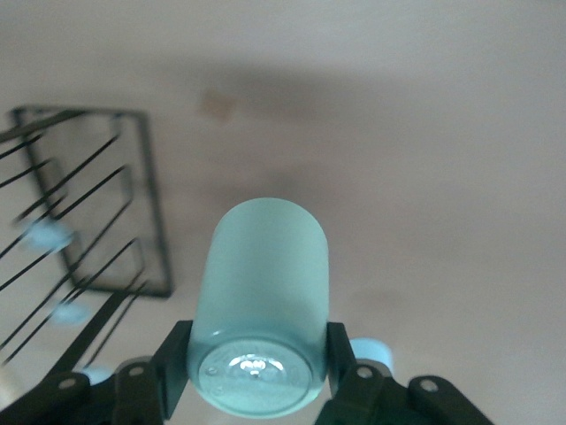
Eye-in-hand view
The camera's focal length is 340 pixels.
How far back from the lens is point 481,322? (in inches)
16.0
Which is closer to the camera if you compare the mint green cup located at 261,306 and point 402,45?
mint green cup located at 261,306
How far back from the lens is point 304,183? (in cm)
34.2
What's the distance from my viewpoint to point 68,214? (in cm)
38.7
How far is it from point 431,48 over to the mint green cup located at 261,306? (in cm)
25.9
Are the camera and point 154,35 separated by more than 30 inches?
No
